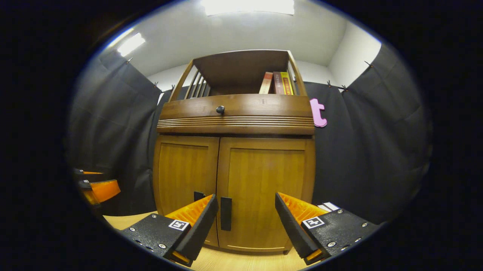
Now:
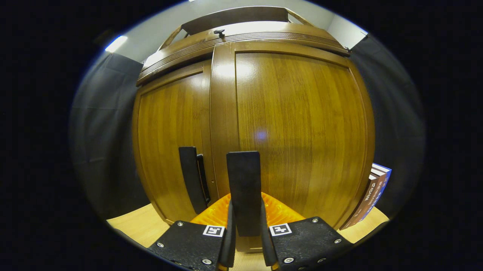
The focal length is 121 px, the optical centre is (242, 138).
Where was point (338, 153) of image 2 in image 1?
hidden
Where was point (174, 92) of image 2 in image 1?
[189, 155]
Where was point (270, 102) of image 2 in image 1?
[243, 176]
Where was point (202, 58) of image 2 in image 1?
[207, 134]
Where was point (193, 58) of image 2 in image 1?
[202, 133]
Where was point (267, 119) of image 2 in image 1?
[239, 184]
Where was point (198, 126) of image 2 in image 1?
[203, 180]
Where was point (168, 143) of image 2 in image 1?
[183, 184]
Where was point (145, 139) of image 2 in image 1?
[164, 176]
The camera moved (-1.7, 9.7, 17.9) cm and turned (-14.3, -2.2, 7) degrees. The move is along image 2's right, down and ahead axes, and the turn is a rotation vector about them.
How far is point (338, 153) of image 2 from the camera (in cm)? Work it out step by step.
In image 1: hidden, so can't triangulate
Estimated depth ≈ 16.4 cm
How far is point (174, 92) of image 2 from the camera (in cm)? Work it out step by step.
In image 1: (189, 155)
Lens distortion: too large to triangulate
Estimated depth ≈ 20.9 cm
